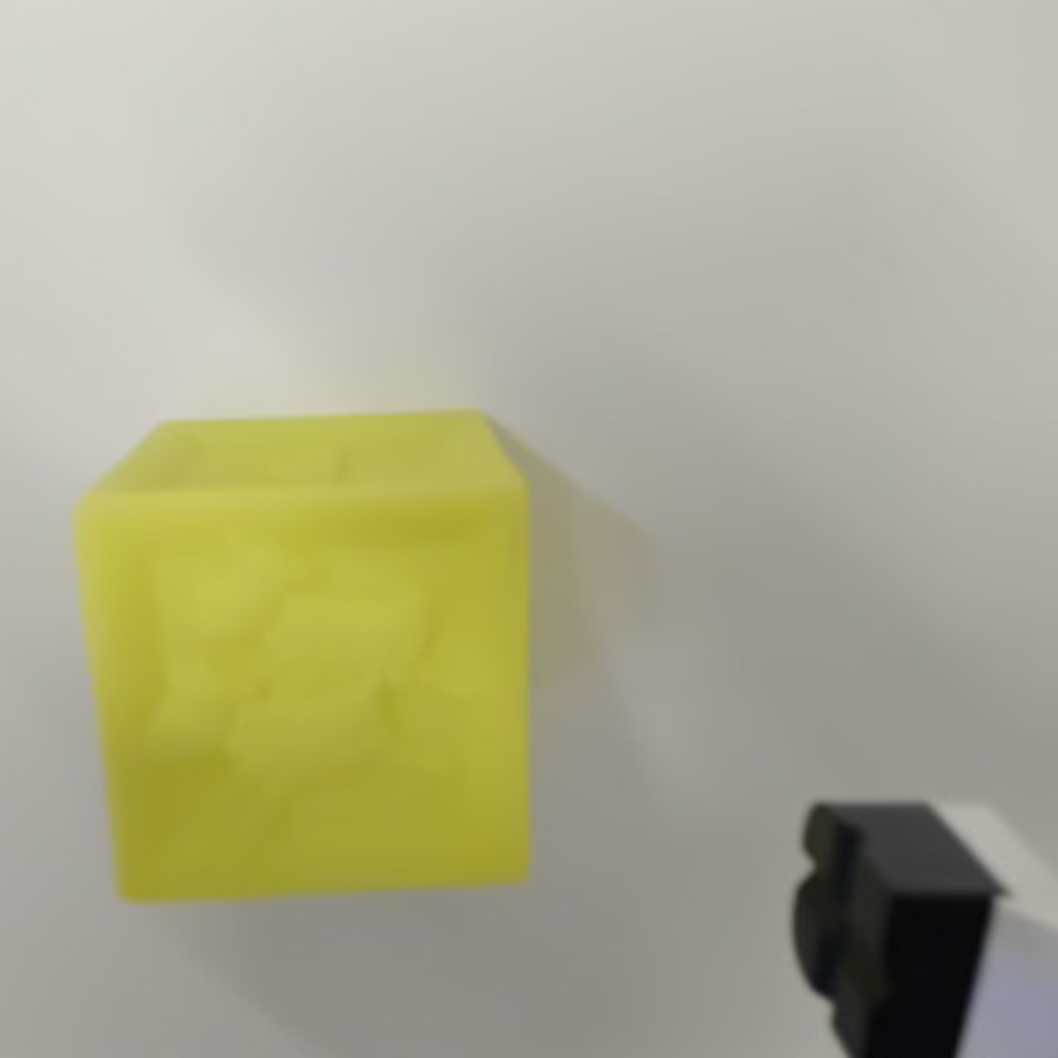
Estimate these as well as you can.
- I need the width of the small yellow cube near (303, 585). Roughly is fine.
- Approx. 5 cm.
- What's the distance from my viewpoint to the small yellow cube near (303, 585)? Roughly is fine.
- Approx. 13 cm.
